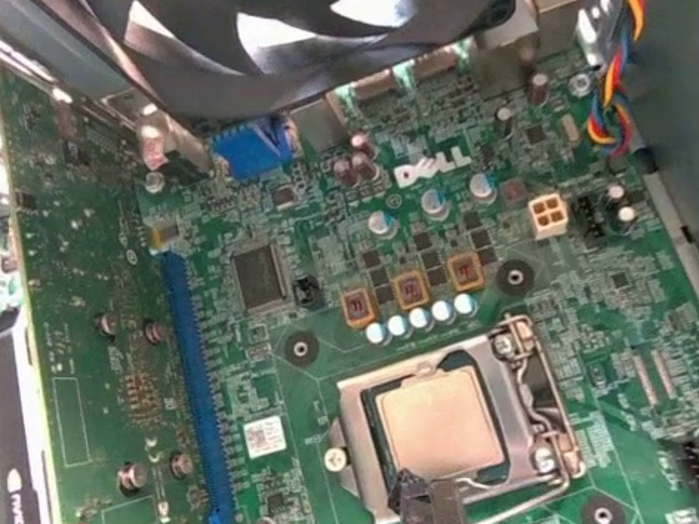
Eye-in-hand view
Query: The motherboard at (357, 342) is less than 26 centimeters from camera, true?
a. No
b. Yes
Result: b
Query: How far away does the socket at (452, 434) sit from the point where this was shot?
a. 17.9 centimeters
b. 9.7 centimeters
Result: a
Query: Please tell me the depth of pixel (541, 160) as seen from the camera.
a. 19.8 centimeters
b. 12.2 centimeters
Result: a
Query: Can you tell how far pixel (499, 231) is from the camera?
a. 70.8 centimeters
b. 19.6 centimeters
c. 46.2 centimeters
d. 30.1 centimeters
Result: b
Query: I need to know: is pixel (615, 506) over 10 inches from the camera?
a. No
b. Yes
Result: a
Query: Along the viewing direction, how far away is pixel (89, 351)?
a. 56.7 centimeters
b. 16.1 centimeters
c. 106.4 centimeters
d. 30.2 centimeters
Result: b
